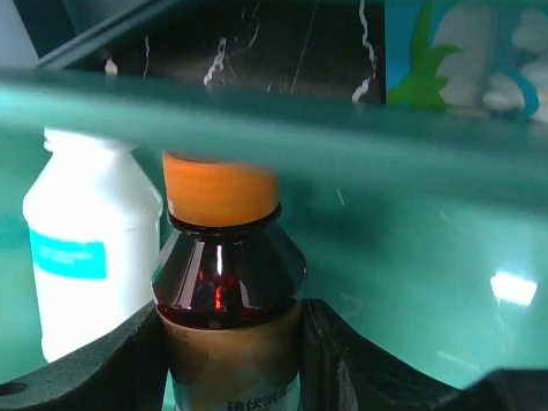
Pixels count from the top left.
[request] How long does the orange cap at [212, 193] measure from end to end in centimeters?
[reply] 2.7
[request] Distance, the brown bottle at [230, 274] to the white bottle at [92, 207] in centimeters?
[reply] 5.8
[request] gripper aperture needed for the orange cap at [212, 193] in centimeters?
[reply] 1.5
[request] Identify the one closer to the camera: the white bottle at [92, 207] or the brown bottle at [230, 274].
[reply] brown bottle
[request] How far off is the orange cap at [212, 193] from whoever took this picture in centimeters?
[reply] 10.2
